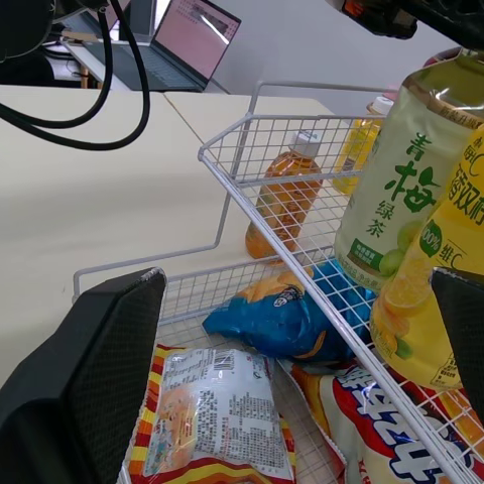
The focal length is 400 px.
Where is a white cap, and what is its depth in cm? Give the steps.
Position in the image: (305, 141)
Edge pixels: (293, 138), (318, 148)
Size in the image = √((318 − 293)² + (148 − 138)²) = 27 px
Physical size ≈ 2.7 cm
Depth = focal length × physical size ÷ size in the image = 400 × 2.7 ÷ 27 = 40.0 cm
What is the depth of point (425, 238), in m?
0.174
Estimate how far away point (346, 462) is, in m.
0.269
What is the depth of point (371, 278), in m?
0.245
